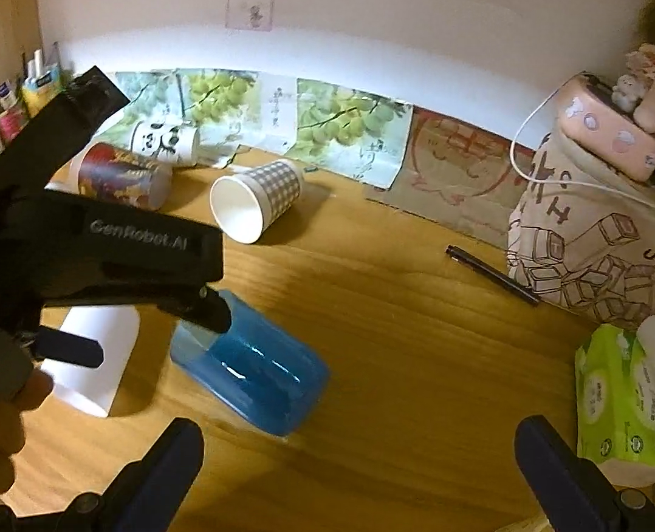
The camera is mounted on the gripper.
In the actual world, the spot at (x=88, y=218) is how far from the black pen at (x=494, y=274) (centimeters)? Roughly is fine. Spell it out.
thirty-five centimetres
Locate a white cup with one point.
(x=109, y=333)
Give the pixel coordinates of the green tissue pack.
(x=623, y=399)
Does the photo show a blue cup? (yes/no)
yes
